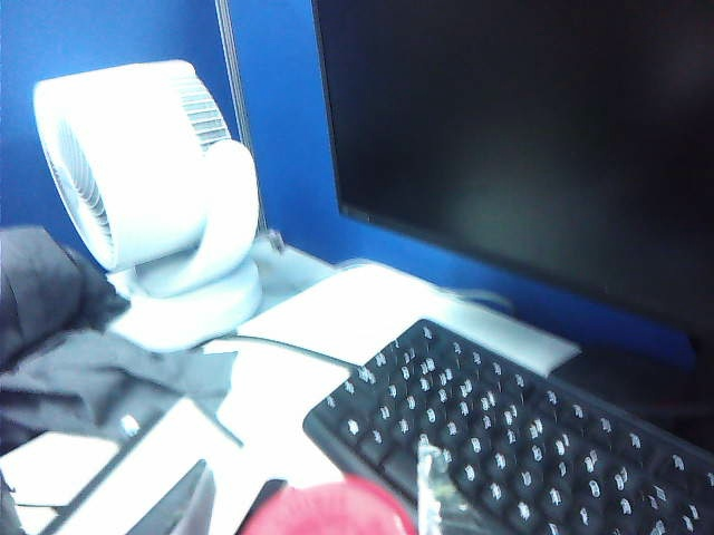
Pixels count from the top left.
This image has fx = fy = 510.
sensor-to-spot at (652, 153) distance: 24 cm.
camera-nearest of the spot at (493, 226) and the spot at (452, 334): The spot at (493, 226).
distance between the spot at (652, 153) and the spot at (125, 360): 39 cm.
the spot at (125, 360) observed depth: 41 cm.
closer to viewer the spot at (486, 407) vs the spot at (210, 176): The spot at (486, 407).
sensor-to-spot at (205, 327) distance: 51 cm.
